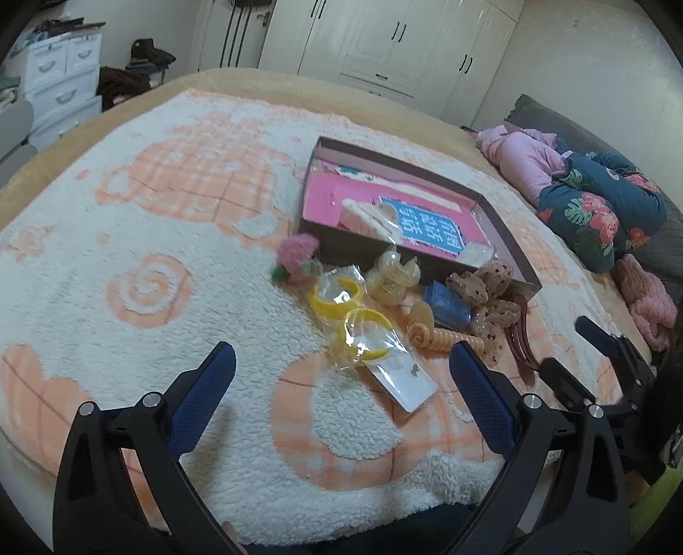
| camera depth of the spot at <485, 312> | 22 cm |
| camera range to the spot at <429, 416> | 16 cm |
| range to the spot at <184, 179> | 25 cm |
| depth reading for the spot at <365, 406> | 15 cm |
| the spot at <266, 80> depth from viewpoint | 88 cm |
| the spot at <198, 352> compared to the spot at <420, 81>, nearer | The spot at <198, 352> |
